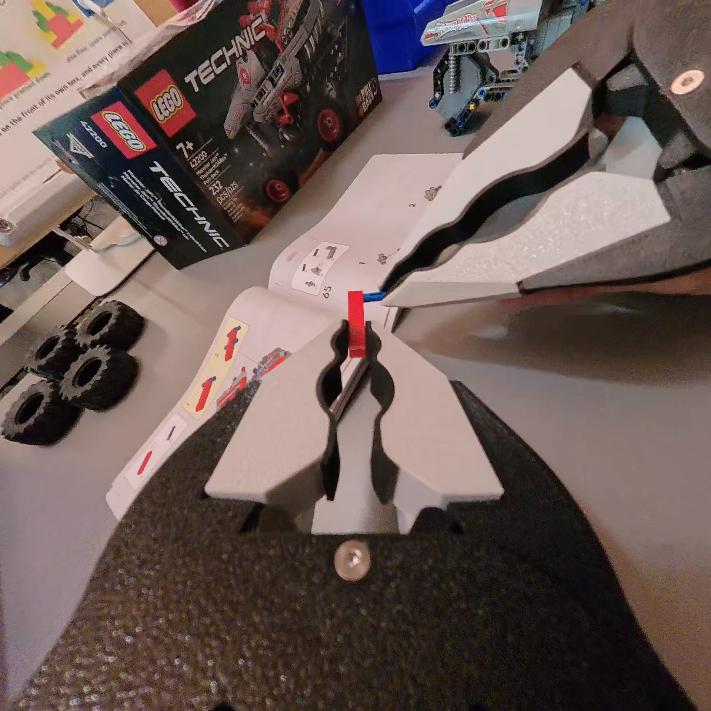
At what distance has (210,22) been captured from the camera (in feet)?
0.729

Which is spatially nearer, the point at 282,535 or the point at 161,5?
the point at 282,535

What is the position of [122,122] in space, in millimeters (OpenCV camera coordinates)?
(-170, -170, 218)

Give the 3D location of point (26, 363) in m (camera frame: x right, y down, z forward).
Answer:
(-0.321, 0.008, 0.291)

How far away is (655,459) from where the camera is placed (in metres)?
0.127

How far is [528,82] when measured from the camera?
0.108m

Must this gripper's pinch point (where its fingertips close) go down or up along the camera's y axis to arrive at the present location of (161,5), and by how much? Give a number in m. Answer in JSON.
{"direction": "up", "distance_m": 0.332}

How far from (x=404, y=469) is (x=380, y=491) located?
17 mm

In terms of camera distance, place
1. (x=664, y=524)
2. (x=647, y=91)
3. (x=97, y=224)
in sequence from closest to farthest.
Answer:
1. (x=647, y=91)
2. (x=664, y=524)
3. (x=97, y=224)

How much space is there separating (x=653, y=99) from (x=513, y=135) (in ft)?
0.123

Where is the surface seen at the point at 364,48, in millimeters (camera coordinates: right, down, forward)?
(10, -335, 326)

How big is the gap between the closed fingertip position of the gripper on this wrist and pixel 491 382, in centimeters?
8.2

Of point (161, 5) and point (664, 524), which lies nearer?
point (664, 524)

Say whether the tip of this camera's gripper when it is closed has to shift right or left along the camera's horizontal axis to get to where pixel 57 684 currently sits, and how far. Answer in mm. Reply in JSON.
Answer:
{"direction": "left", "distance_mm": 41}

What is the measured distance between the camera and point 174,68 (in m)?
0.217

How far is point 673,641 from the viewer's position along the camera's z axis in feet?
0.338

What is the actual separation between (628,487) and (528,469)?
3.88 inches

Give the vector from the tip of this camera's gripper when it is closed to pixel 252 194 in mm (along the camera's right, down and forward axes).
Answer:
(-102, -146, 144)

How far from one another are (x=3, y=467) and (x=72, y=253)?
199.5 cm

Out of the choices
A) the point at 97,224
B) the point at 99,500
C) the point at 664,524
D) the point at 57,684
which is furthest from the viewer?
the point at 97,224

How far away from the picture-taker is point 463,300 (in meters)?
0.125

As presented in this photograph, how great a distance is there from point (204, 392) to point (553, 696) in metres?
0.236

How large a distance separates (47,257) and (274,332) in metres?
2.137

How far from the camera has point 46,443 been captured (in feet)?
0.848

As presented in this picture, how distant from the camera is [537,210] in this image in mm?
104

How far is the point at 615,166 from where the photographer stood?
104 mm

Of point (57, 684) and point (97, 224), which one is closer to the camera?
point (57, 684)
